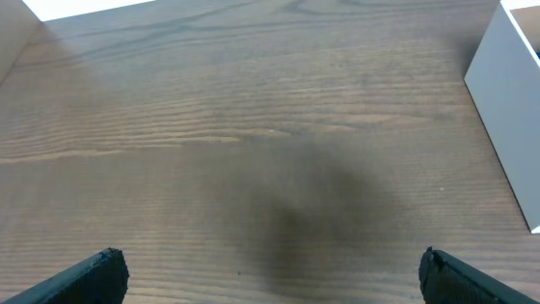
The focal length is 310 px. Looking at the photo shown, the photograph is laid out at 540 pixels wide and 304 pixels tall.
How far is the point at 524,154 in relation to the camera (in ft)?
0.882

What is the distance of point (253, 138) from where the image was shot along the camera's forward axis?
38.2 centimetres

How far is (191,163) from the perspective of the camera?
1.244 feet

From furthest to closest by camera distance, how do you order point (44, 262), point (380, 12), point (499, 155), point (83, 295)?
point (380, 12) → point (44, 262) → point (499, 155) → point (83, 295)

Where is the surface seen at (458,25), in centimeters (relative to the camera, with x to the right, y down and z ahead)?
(25.4, -17.0, 41.9)

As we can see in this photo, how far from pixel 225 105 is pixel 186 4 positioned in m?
0.271

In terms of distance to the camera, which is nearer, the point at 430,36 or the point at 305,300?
the point at 305,300

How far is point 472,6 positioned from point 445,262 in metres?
0.480

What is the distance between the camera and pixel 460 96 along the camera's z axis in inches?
14.16

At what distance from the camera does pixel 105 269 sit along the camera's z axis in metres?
0.085

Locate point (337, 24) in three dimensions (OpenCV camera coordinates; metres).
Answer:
(0.100, -0.188, 0.464)

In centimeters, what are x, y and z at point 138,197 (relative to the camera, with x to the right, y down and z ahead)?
(-15.5, 5.4, 36.8)

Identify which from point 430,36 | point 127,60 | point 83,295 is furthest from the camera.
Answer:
point 127,60

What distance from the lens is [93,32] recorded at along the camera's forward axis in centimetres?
58.1

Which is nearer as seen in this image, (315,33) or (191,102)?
(191,102)

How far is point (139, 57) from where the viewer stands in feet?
1.681

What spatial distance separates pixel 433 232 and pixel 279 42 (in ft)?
1.070

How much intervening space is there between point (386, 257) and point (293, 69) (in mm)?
267

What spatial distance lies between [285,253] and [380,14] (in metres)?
0.367

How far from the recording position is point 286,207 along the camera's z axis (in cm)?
32.7

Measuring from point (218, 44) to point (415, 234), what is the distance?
0.384 metres

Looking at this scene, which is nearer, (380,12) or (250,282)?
(250,282)

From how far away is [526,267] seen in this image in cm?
25.9
